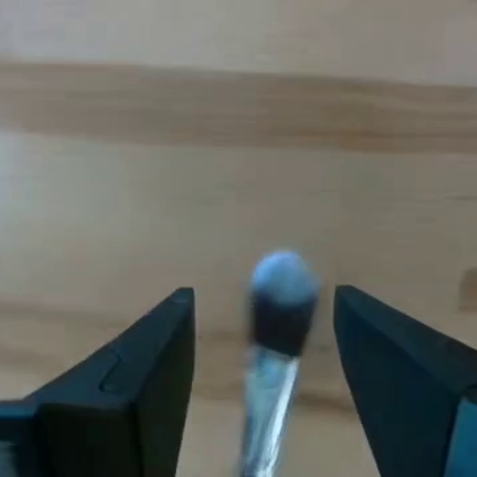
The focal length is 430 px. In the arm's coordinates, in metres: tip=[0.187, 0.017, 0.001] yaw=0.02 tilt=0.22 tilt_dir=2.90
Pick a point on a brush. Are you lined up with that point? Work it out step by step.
Brush: pixel (272, 347)
Going straight down, the gripper lands at: (283, 274)
Gap right in the image ≈ -0.003 m
Gap up in the image ≈ -0.025 m
Image right, in the arm's axes = (cos(yaw), sin(yaw)) = (cos(0.02), sin(0.02)) = (1.000, 0.020)
Image up, in the arm's axes = (-sin(yaw), cos(yaw)) = (-0.020, 1.000)
Move = gap right * image right + gap up * image up = -0.003 * (1.000, 0.020) + (-0.025) * (-0.020, 1.000) = (-0.003, -0.025) m
New position = tip + move = (0.187, 0.017) + (-0.003, -0.025) = (0.184, -0.008) m
Distance to move = sqrt((-0.003)^2 + (-0.025)^2) = 0.025 m
Lined up (within 0.02 m)? 0.025 >= 0.02, so no
